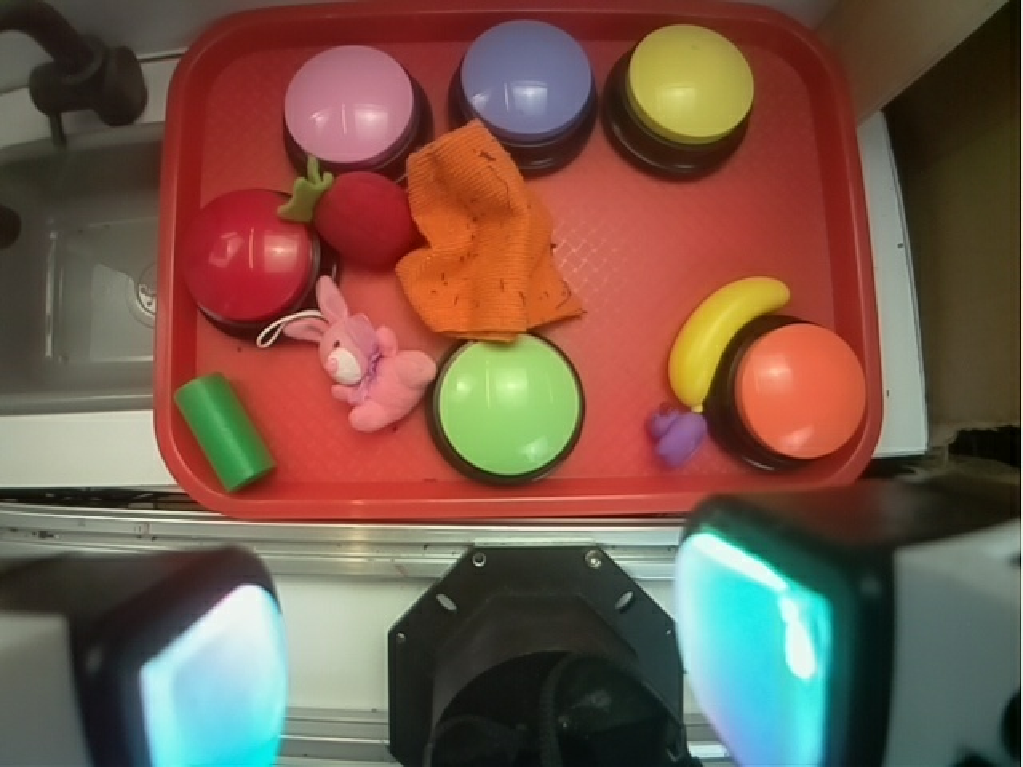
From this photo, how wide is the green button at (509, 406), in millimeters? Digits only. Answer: 79
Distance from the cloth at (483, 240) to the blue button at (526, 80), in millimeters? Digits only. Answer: 93
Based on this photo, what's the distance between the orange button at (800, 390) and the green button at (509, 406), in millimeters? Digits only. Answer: 147
